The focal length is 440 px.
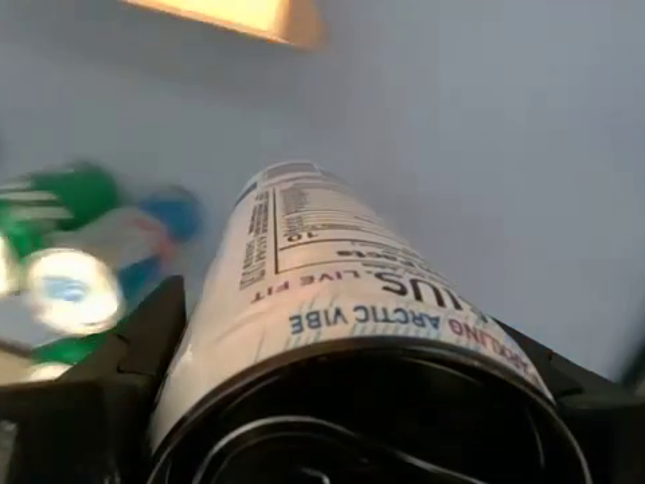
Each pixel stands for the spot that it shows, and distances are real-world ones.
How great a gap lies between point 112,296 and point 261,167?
0.15 metres

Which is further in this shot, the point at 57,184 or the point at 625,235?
the point at 625,235

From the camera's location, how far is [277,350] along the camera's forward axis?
0.196 ft

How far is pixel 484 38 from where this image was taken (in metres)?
0.28

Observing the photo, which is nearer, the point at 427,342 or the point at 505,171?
the point at 427,342

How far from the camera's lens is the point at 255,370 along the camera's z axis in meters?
0.06

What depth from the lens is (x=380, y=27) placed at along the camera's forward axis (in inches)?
11.20

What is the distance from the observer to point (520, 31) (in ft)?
0.92

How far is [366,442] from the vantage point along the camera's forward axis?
0.218 ft

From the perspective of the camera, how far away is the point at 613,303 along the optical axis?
1.091 feet

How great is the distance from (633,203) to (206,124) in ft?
1.00

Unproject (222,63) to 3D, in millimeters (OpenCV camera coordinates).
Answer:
(-70, -124, 299)

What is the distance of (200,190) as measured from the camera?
1.081 feet

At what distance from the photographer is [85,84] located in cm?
30.7

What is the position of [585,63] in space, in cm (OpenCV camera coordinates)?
(16.3, -11.1, 28.1)

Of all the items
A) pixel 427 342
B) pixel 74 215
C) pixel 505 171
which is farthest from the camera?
pixel 505 171

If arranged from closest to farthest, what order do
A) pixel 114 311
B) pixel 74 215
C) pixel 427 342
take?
pixel 427 342, pixel 114 311, pixel 74 215

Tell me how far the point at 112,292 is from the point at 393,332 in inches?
7.86

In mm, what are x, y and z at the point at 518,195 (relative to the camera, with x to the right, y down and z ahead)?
(137, -33, 314)

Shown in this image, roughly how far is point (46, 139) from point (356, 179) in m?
0.24

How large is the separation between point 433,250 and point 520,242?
0.06m

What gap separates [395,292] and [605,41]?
291mm

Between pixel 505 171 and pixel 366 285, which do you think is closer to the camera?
pixel 366 285
